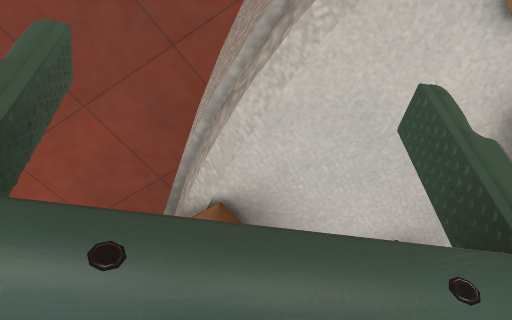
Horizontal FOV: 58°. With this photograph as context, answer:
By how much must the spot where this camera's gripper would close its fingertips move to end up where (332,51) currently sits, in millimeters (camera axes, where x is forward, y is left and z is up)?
(138, -50, 42)

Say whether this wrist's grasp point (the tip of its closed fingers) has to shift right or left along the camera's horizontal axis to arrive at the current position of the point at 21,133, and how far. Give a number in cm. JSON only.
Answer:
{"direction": "left", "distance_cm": 5.3}

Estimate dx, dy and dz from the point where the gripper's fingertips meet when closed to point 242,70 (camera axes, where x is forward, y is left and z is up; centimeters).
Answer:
(20.3, 0.8, 4.3)

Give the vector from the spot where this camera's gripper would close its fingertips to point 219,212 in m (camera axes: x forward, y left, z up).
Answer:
(0.198, 0.025, -0.066)

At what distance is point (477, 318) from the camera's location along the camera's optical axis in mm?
63

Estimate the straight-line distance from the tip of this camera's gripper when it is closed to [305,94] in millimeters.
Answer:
161

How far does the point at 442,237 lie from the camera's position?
0.40m

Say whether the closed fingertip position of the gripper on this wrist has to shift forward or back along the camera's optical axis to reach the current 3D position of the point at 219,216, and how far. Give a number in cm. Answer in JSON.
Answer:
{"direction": "forward", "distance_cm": 19.4}

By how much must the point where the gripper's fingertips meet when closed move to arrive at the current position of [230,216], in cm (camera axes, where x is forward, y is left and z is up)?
(20.8, 1.8, -7.0)

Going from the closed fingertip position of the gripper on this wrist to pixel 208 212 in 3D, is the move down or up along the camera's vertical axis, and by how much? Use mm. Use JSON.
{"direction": "down", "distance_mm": 67}

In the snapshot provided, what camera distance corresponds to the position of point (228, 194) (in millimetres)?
360

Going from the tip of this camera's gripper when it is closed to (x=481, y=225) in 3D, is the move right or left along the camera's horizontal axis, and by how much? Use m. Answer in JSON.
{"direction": "right", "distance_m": 0.057}

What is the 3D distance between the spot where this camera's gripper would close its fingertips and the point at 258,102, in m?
0.17

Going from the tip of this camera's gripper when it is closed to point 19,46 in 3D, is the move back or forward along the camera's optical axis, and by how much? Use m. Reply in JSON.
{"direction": "back", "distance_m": 0.031}

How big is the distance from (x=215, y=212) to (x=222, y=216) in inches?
0.61

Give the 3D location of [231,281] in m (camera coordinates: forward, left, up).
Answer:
(0.060, 0.003, -0.016)

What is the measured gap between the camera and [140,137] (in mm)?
1264

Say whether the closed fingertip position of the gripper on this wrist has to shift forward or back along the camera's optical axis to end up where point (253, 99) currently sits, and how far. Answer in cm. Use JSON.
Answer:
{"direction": "forward", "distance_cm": 16.8}

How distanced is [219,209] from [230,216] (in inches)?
0.51
